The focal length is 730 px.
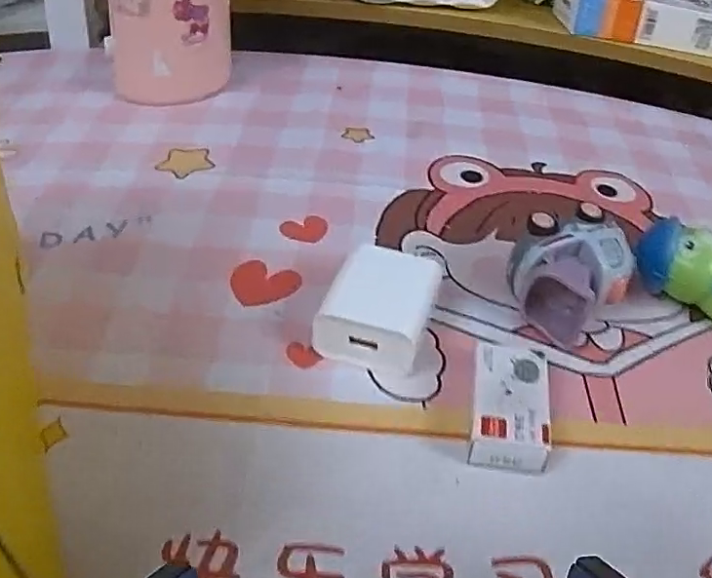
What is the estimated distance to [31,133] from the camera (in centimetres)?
46.7

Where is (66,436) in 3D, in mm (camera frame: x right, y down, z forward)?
(-118, 57, 275)

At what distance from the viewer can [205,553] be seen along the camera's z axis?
23.9cm

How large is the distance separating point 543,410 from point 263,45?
0.440 metres

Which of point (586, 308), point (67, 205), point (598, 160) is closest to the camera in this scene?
point (586, 308)

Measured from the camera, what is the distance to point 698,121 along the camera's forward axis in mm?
551

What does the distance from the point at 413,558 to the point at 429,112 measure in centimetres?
34.4

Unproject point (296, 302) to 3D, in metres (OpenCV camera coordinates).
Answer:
(-0.028, 0.006, 0.342)

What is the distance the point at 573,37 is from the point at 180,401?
44.1cm

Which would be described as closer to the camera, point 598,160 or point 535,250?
point 535,250

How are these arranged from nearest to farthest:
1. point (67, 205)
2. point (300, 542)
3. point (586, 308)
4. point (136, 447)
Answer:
point (300, 542)
point (136, 447)
point (586, 308)
point (67, 205)

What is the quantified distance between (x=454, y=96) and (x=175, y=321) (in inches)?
11.74

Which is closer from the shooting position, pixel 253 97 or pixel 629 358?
pixel 629 358

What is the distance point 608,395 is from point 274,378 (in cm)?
14.7

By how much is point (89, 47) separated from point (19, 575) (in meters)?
0.527

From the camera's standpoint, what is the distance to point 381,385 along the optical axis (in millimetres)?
304

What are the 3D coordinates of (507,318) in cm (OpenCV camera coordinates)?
(7.2, 1.3, 34.2)

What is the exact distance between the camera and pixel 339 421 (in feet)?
0.949

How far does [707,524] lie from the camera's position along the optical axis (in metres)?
0.257

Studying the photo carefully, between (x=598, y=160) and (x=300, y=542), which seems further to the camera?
(x=598, y=160)

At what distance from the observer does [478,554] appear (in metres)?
0.245

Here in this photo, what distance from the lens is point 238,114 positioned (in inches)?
19.12

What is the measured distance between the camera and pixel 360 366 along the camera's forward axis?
1.022 ft
